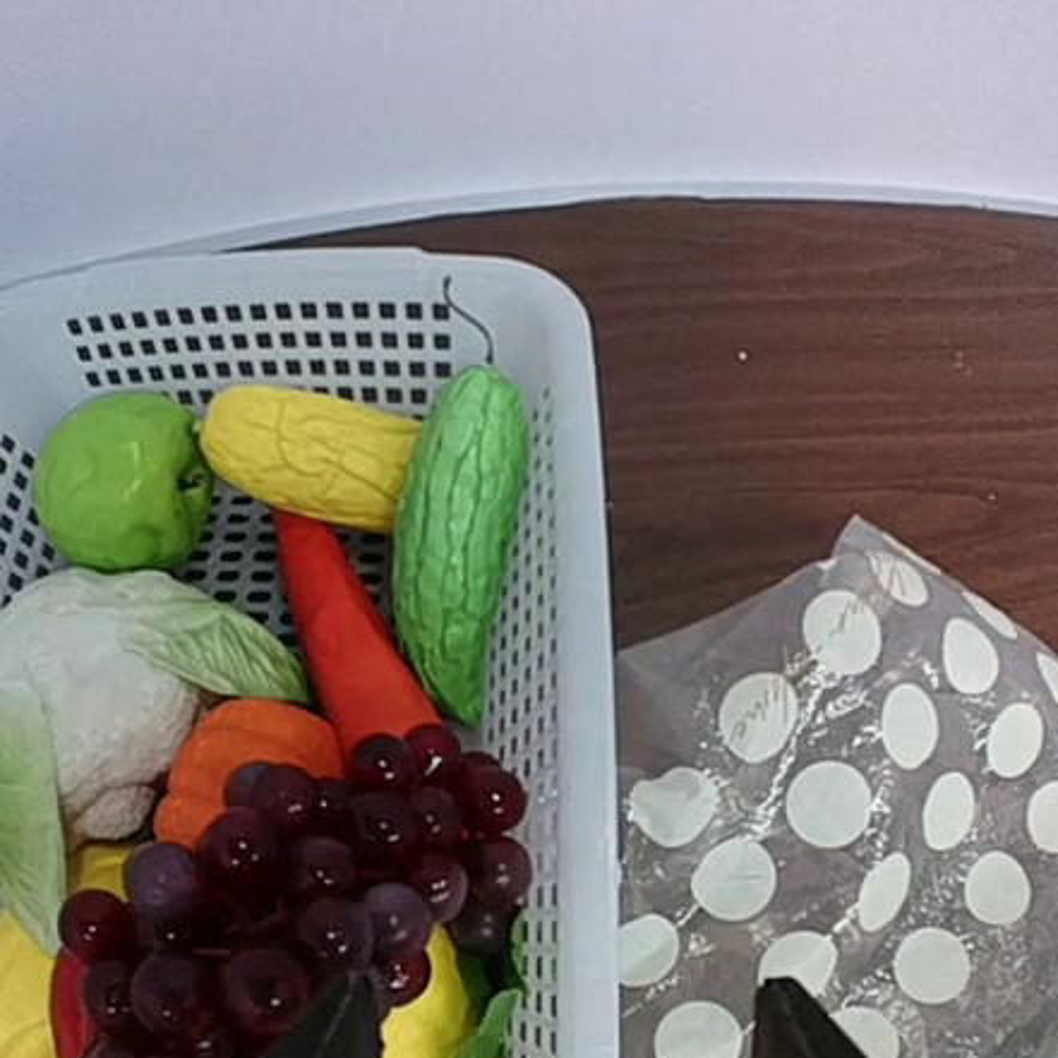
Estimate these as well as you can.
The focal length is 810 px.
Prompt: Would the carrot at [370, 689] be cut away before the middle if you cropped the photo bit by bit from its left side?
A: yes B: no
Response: A

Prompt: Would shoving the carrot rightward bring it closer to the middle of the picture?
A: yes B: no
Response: A

